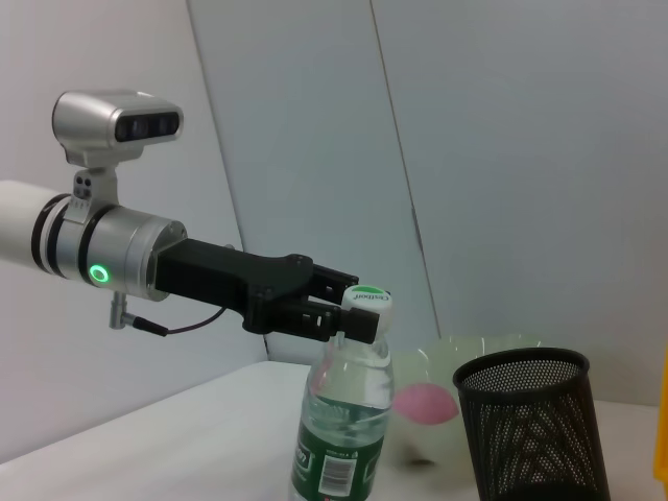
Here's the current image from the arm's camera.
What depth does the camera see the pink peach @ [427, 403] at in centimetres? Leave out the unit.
51.8

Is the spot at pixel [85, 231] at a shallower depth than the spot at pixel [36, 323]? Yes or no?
Yes

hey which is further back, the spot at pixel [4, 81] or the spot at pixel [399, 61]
spot at pixel [4, 81]

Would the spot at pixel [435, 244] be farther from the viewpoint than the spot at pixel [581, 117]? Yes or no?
Yes

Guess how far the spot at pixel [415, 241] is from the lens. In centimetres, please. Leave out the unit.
70.8

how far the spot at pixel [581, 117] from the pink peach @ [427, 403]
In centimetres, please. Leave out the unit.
26.9

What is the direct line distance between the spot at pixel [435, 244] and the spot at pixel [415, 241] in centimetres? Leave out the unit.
2.9

